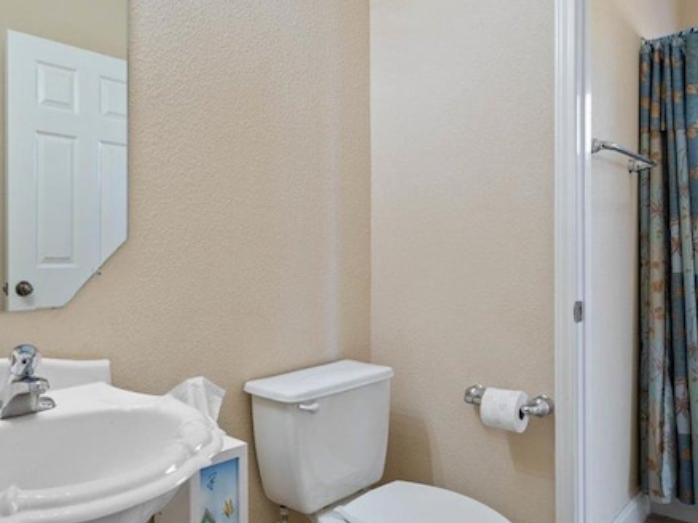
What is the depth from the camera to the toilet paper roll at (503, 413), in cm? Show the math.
Edge pixels: (479, 416), (527, 416)
Physical size across the line of sight ≈ 14.0 cm
Size in pixels = 527 − 479 = 48 px
Focal length ≈ 540 px
Depth = focal length × physical size ÷ size in pixels = 540 × 14.0 ÷ 48 = 157.5 cm
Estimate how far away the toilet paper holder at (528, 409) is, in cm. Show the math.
Edge pixels: (463, 394), (554, 408)
Physical size across the line of sight ≈ 26.3 cm
Size in pixels = √((554 − 463)² + (408 − 394)²) = 92 px
Depth = focal length × physical size ÷ size in pixels = 540 × 26.3 ÷ 92 = 154.4 cm
